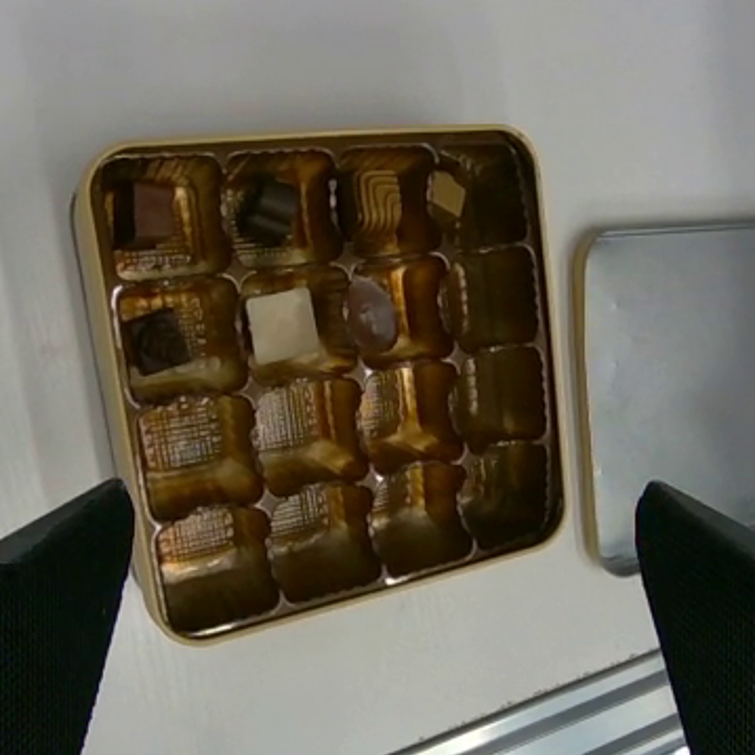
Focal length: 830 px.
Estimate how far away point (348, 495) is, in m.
0.35
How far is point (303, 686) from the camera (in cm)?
37.9
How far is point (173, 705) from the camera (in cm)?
35.4
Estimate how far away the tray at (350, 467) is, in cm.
31.8
